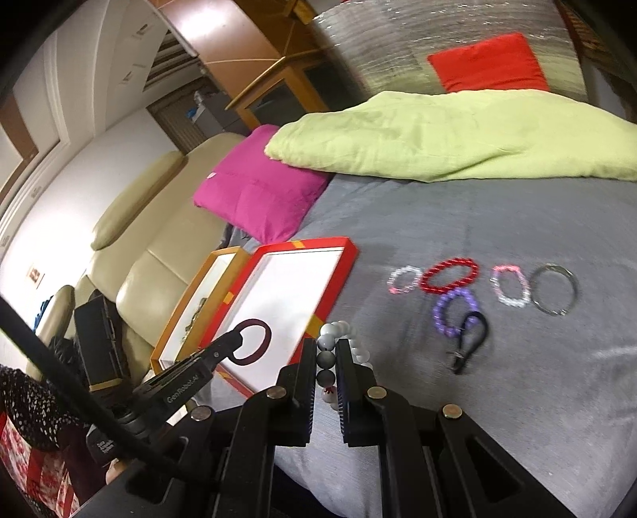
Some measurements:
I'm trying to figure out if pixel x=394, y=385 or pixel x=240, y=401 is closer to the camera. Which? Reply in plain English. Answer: pixel x=394, y=385
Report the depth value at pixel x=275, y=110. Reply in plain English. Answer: Maybe 34.4 inches.
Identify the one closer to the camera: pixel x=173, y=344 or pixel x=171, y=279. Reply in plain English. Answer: Pixel x=173, y=344, it seems.
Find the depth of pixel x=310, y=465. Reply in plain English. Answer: Approximately 8.6 inches.
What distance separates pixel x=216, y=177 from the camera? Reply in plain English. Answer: Its depth is about 24.3 inches.
